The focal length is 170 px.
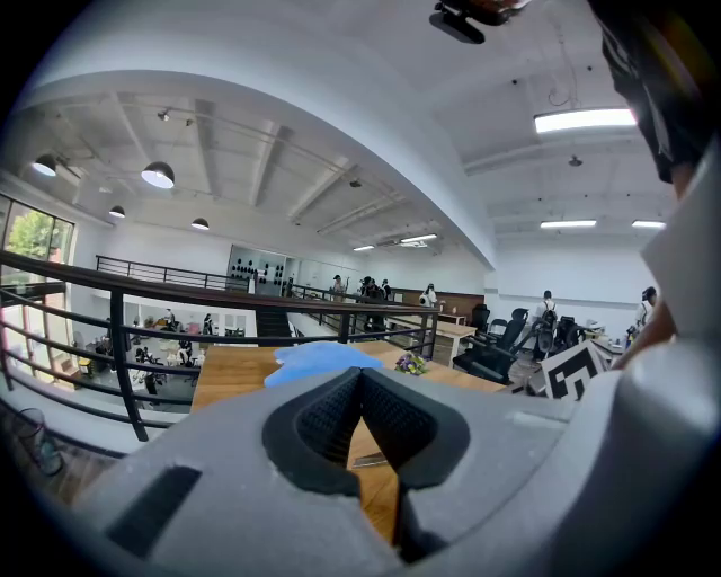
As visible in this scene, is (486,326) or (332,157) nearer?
(332,157)

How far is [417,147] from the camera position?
1599mm

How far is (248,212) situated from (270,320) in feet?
12.600

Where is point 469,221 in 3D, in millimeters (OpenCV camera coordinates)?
(1800, -1101, 2553)

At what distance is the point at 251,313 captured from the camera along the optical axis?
4424mm

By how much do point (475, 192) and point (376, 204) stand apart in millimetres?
2498

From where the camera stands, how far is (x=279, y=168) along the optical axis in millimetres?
3436

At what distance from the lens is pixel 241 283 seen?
543.7cm

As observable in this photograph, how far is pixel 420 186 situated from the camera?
1.552 meters

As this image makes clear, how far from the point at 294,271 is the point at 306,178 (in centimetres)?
323.5

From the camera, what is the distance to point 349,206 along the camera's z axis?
16.092 ft

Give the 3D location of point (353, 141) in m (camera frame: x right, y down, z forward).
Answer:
(-0.078, -1.060, 1.034)

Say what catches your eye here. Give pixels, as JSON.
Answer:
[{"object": "glowing panel", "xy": [585, 118]}]

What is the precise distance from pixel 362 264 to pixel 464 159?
5.258 m

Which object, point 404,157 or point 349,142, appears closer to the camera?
point 349,142

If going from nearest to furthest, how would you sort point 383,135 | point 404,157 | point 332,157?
point 383,135
point 404,157
point 332,157

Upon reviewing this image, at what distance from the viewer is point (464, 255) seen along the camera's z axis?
5.136 metres

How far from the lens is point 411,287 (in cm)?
613.0
